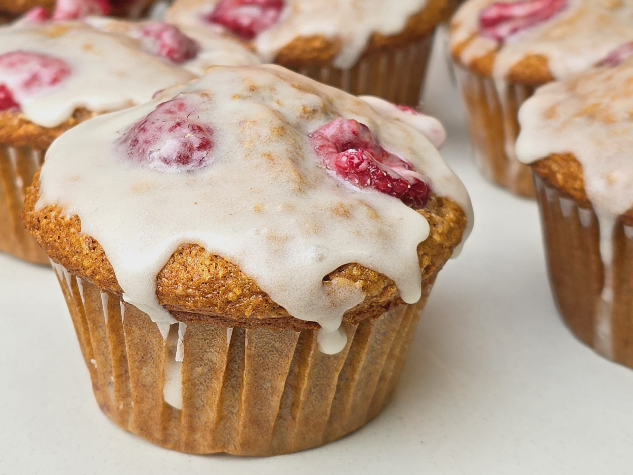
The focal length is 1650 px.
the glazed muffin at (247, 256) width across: 7 cm
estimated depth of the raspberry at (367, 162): 29 cm
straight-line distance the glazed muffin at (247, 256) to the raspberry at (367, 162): 3 cm
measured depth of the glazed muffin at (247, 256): 27 cm
